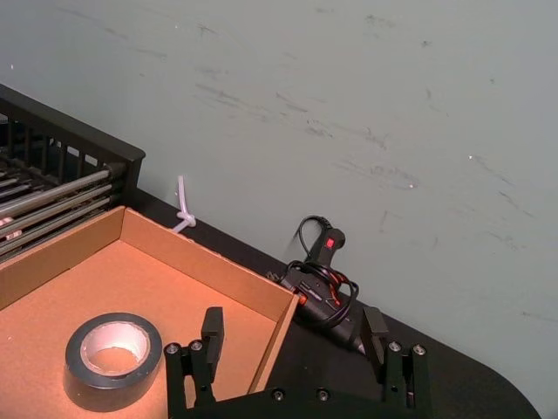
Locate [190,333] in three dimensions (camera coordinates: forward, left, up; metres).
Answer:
(0.293, 0.078, -0.101)

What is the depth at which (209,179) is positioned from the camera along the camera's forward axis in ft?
1.434

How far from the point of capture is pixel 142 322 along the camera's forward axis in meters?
0.252

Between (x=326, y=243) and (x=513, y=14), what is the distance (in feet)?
0.884

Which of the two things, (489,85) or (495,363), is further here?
(495,363)

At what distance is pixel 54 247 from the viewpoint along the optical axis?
0.901 feet

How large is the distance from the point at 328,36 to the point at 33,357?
14.46 inches

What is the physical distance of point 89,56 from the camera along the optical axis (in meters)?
0.432

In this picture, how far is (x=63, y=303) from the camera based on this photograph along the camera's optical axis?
27.2cm

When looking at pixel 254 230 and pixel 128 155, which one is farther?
pixel 254 230

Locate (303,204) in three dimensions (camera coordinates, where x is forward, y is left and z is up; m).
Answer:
(0.412, -0.027, 0.012)

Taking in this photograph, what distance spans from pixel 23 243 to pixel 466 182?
0.404m

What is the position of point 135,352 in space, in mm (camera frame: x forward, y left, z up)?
(255, 109, -103)

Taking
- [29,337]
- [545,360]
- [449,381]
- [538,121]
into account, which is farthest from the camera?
[545,360]

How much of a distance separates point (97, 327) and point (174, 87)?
28.9 centimetres

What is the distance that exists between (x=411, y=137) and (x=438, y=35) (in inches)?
3.75

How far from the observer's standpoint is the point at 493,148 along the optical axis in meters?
0.336

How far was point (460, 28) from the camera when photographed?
12.21 inches

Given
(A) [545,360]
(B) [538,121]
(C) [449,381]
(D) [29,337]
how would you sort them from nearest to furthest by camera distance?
(D) [29,337], (B) [538,121], (C) [449,381], (A) [545,360]

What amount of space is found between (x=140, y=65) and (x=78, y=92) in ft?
0.365

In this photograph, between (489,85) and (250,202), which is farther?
(250,202)

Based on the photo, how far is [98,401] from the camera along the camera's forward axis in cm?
21.0

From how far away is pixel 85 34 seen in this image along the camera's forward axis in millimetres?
424
